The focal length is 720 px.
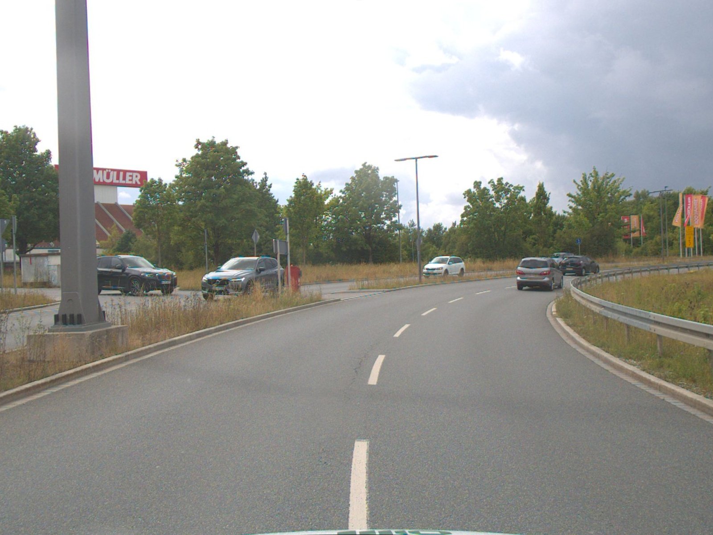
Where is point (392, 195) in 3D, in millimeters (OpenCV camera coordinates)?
(3540, -6716, 70197)

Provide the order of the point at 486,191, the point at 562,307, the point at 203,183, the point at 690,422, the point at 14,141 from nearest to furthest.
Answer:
the point at 690,422, the point at 562,307, the point at 14,141, the point at 203,183, the point at 486,191

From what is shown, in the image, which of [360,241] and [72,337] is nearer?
[72,337]

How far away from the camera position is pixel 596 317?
15532 mm

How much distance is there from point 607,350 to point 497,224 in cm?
6461

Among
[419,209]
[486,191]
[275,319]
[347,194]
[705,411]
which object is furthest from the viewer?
[486,191]

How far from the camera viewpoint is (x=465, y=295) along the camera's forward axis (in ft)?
100

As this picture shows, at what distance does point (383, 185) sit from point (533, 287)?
112 ft

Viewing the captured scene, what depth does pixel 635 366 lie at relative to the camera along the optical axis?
10.6 m

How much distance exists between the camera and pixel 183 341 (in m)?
13.3

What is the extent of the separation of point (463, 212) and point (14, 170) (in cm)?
4402

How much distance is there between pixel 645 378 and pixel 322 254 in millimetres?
61239

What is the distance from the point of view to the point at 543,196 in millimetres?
69997

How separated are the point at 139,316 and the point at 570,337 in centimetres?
932

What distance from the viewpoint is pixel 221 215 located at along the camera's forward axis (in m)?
64.8

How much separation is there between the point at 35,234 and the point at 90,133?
50.5 m

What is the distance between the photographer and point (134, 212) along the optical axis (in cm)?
5533

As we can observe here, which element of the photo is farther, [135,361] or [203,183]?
[203,183]

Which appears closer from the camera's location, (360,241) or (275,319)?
(275,319)

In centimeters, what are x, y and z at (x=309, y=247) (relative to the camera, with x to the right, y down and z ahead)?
(-488, -194, 7392)

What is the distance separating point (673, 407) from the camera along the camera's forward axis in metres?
8.29

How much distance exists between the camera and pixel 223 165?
61793 mm

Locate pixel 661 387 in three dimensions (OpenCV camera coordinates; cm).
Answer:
(402, 150, 950)
